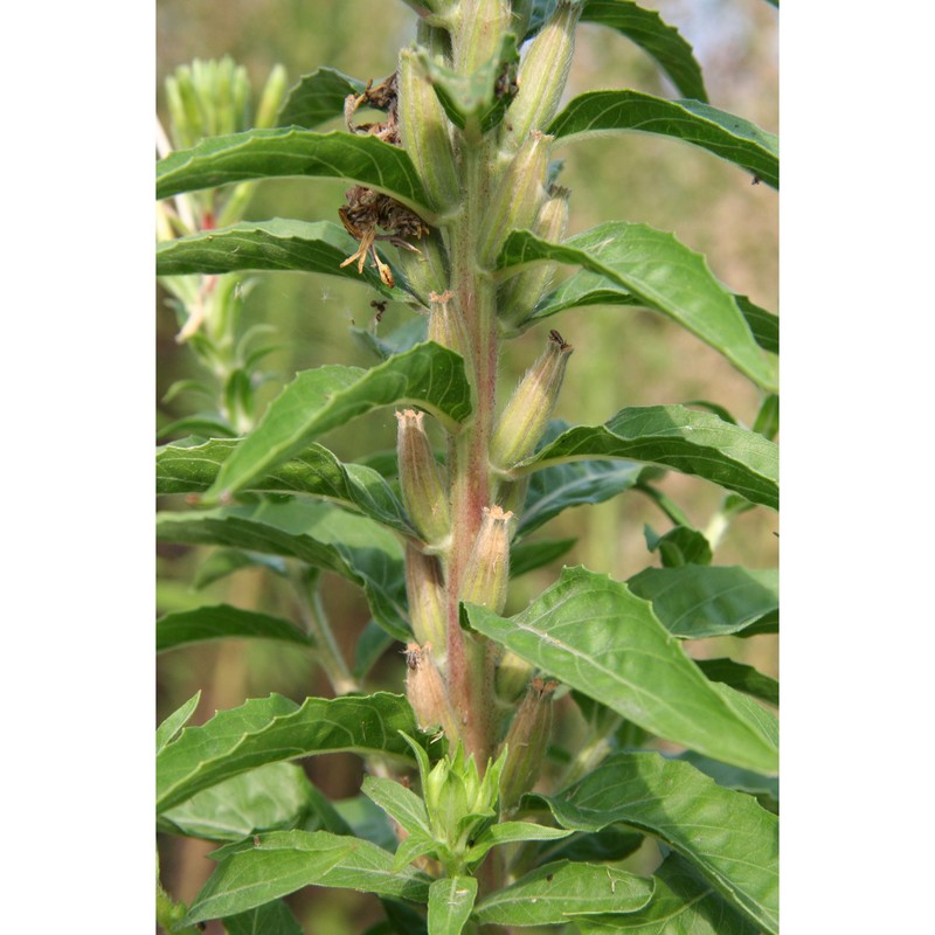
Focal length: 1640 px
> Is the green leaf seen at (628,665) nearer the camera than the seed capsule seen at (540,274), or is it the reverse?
the green leaf
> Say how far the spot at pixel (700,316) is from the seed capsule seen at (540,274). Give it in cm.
6.0 cm
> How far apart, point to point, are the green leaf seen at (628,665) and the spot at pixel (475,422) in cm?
6.7 cm
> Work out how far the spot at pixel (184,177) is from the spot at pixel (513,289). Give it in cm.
7.1 cm
